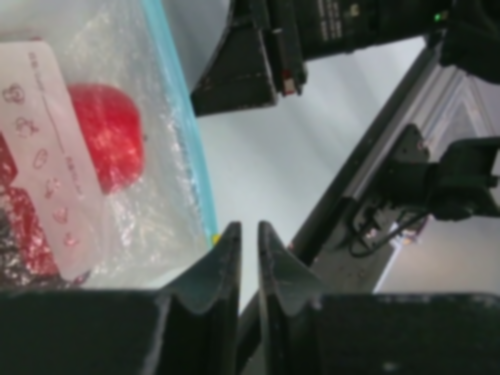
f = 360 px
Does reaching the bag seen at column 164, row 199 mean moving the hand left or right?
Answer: left
